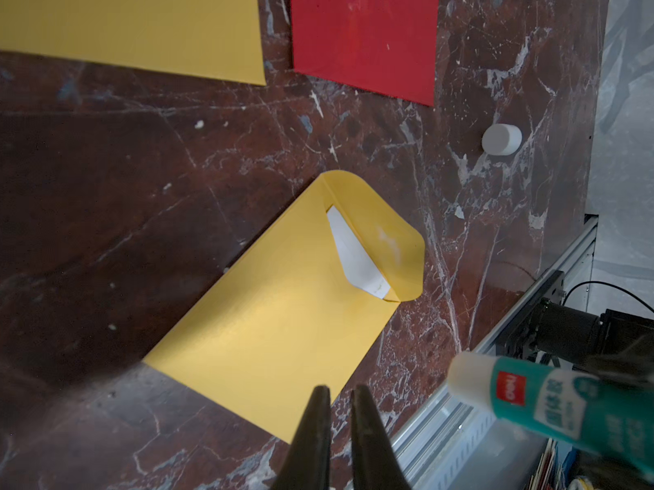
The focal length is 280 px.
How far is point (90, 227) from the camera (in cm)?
9.5
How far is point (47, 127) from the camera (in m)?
0.086
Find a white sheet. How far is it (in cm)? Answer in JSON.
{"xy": [354, 249], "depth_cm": 16.6}
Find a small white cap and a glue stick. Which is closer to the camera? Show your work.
Small white cap: pixel (501, 139), depth ~ 22.8 cm
Glue stick: pixel (578, 406), depth ~ 8.8 cm
Depths: 8.8 < 22.8
Answer: glue stick
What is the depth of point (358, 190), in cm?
16.3
